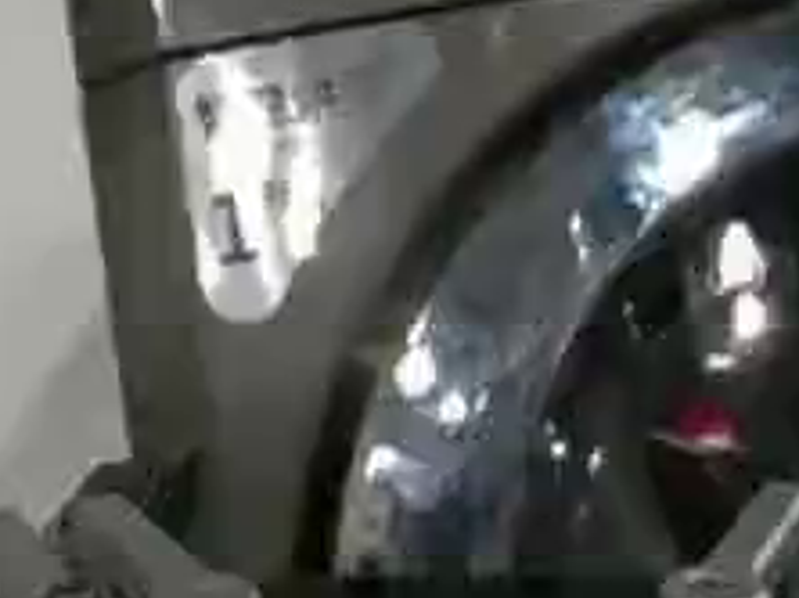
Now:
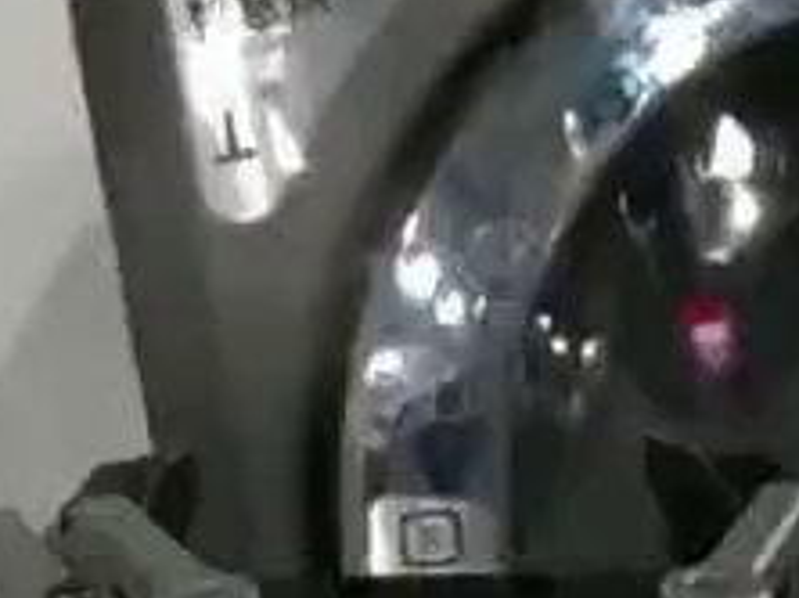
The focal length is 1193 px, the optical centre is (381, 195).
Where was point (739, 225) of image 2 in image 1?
[744, 335]
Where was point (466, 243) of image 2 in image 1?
[472, 345]
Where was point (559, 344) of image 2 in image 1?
[561, 448]
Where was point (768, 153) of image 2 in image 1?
[775, 264]
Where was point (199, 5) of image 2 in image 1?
[208, 104]
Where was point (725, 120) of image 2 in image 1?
[734, 229]
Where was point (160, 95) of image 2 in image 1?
[166, 193]
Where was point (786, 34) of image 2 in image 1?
out of view
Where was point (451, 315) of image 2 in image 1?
[454, 417]
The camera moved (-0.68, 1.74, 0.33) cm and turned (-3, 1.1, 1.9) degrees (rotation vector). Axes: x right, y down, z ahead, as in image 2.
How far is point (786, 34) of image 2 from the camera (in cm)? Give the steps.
Same point in image 1: out of view, so can't triangulate
Estimated depth ≈ 53.9 cm
